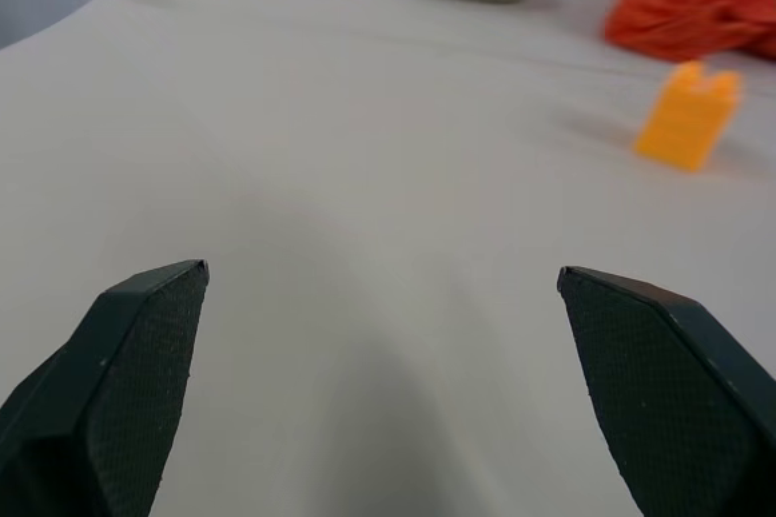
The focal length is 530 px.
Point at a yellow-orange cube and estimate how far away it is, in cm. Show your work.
Location: (687, 116)
Edge pixels: (666, 163), (712, 72)
Size in the image = √((712 - 666)² + (163 - 72)²) = 102 px
Physical size ≈ 4.9 cm
Depth = focal length × physical size / size in the image = 530 × 4.9 / 102 = 25.5 cm
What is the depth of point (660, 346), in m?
0.072
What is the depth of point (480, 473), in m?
0.120
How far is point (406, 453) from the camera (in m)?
0.123
